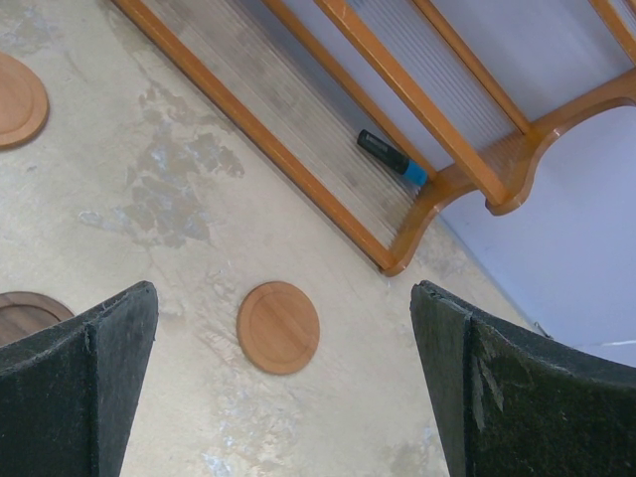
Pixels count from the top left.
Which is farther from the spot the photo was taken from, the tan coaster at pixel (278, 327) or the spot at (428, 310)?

the tan coaster at pixel (278, 327)

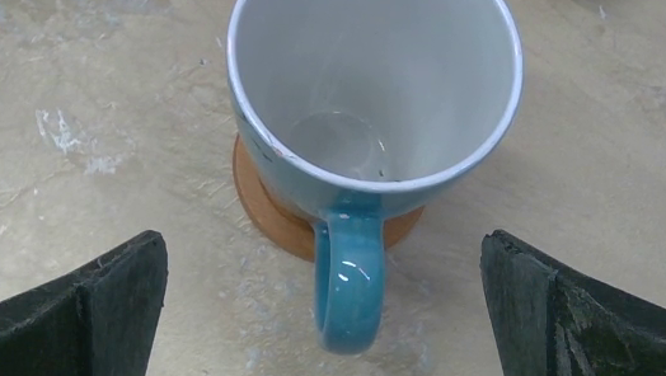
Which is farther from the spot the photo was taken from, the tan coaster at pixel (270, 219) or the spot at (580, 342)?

the tan coaster at pixel (270, 219)

